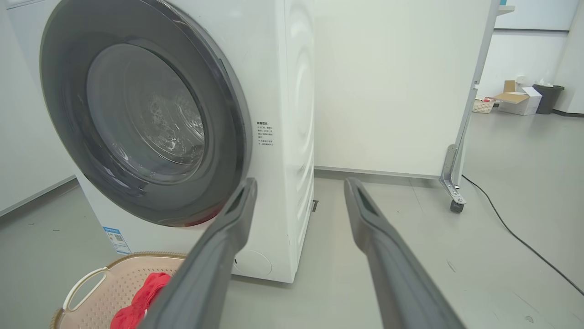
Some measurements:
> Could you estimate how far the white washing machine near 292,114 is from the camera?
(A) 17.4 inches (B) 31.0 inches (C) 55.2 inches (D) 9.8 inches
(A) 17.4 inches
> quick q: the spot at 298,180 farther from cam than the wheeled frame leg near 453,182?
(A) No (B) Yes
(A) No
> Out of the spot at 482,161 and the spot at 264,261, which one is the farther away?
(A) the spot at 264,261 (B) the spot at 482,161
(B) the spot at 482,161
